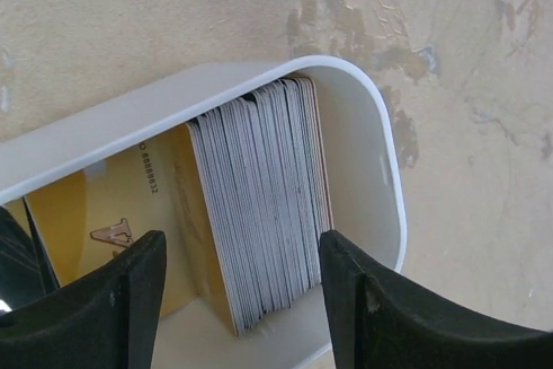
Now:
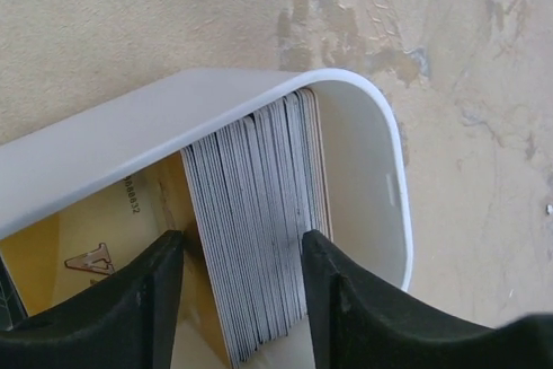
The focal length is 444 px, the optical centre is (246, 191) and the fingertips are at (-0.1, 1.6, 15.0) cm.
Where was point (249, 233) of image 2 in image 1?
[252, 208]
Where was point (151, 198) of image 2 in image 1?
[167, 179]
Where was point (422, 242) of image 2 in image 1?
[434, 236]
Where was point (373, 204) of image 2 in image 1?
[368, 185]
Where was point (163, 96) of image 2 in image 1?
[178, 84]
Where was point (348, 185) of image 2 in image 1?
[346, 167]
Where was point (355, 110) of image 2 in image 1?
[349, 96]
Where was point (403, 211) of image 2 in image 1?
[395, 189]
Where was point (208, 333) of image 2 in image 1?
[216, 304]
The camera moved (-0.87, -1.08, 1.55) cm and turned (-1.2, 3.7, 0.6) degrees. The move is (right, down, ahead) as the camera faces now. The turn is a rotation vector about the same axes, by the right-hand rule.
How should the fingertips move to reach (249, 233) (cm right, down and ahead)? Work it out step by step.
In image 1: (252, 208)
Lens distortion: small
Corrected for the turn = (252, 208) rotated by (1.2, -3.7, -0.6) degrees = (223, 199)
Parallax in y = 199 - 233 = -34 px
Pixels from centre = 199 - 191 = 8 px
Depth = (focal length · move down - pixels from centre · move ahead) / parallax = (444 · (-1.08) - 8 · 1.55) / (-34) = (-479.52 - 12.4) / (-34) = -491.92 / (-34) = 14.5 cm
Right of the camera = (x - centre x) · depth / focal length = (249 - 246) · 14.5 / 444 = 0.1 cm
Down from the camera = (y - centre y) · depth / focal length = (233 - 191) · 14.5 / 444 = 1.4 cm
From the fingertips = (right, down, depth) - fingertips = (0.1, 1.4, 14.5) - (-0.1, 1.6, 15.0) = (0.2, -0.2, -0.5) cm
Between the fingers? yes
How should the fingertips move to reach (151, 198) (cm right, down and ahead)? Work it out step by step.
In image 1: (167, 179)
Lens distortion: small
Corrected for the turn = (167, 179) rotated by (1.2, -3.7, -0.6) degrees = (137, 170)
Parallax in y = 170 - 198 = -28 px
Pixels from centre = 170 - 191 = -21 px
Depth = (focal length · move down - pixels from centre · move ahead) / parallax = (444 · (-1.08) - (-21) · 1.55) / (-28) = (-479.52 - (-32.55)) / (-28) = -446.97 / (-28) = 16.0 cm
Right of the camera = (x - centre x) · depth / focal length = (151 - 246) · 16.0 / 444 = -3.4 cm
Down from the camera = (y - centre y) · depth / focal length = (198 - 191) · 16.0 / 444 = 0.3 cm
From the fingertips = (right, down, depth) - fingertips = (-3.4, 0.3, 16.0) - (-0.1, 1.6, 15.0) = (-3.3, -1.3, 1.0) cm
Between the fingers? no
